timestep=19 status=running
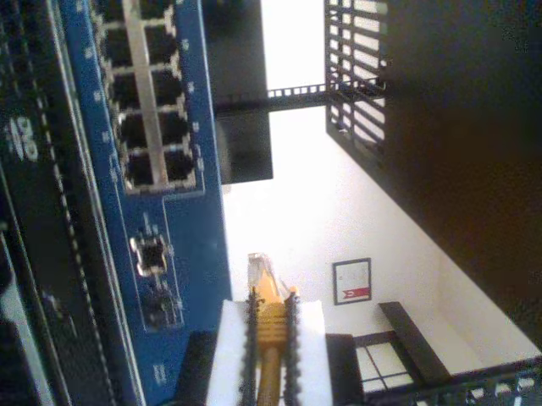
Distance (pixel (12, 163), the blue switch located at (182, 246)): 6.5 centimetres.
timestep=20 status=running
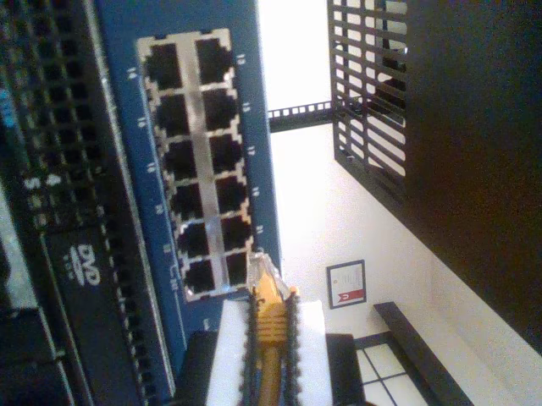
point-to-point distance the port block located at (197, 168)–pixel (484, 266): 23.7 centimetres.
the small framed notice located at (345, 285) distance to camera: 402.8 centimetres.
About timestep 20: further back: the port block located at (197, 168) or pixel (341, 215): Pixel (341, 215).
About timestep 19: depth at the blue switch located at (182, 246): 19.9 centimetres.
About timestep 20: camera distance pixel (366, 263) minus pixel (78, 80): 383.1 centimetres.
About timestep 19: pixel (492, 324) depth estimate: 341.0 centimetres.
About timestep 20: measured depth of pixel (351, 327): 422.7 centimetres.
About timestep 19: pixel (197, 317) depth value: 21.2 centimetres.
